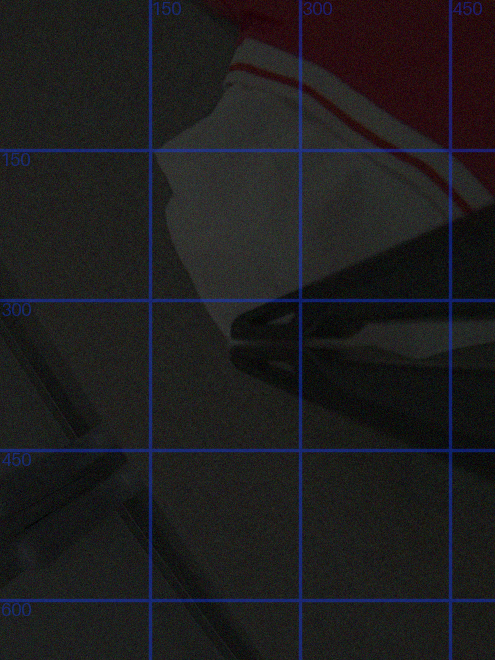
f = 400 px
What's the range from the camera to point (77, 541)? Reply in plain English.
428mm or so.

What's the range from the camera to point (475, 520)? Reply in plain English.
160mm, roughly.

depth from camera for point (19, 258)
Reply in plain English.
Roughly 232mm from the viewpoint.

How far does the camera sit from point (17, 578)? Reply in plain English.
The camera is 355mm from point (17, 578).

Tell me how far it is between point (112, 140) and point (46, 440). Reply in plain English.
It comes to 431mm.

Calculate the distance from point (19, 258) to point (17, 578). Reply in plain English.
It comes to 323mm.

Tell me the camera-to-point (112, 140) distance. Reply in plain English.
Around 201mm.

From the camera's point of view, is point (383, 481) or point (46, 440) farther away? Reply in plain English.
Point (46, 440) is further.

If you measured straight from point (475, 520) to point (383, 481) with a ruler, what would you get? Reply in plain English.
My estimate is 37mm.

